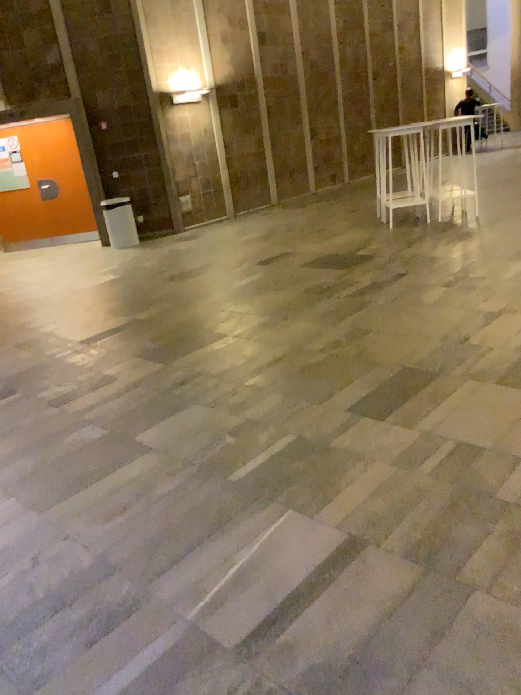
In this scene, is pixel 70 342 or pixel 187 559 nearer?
pixel 187 559

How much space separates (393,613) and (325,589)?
226 millimetres

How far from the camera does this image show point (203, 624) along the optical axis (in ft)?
5.80

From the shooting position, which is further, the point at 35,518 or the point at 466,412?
the point at 466,412

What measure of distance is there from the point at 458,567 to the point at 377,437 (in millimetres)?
871

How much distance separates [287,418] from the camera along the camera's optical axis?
2986mm

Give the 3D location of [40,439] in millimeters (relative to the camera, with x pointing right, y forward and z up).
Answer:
(-1197, 3156, -547)

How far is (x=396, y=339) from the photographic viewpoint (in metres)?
3.75

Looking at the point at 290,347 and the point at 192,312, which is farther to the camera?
the point at 192,312

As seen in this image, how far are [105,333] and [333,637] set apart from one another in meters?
3.60

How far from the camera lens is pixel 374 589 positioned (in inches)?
70.9

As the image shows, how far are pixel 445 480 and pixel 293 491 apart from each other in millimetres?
604

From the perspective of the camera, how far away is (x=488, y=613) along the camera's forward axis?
1658mm

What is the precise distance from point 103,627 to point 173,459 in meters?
1.01

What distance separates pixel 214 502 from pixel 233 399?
99 centimetres

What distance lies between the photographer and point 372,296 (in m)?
4.69

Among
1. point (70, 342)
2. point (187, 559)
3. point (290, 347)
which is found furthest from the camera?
point (70, 342)

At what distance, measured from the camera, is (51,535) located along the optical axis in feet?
7.61

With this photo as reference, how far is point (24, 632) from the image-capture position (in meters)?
1.84

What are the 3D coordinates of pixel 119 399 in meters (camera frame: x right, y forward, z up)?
(-0.86, 3.53, -0.36)

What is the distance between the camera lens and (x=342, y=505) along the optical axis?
2.22 m

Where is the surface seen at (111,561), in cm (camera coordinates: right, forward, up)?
(-54, 210, -81)

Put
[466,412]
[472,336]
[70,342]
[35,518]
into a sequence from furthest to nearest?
1. [70,342]
2. [472,336]
3. [466,412]
4. [35,518]
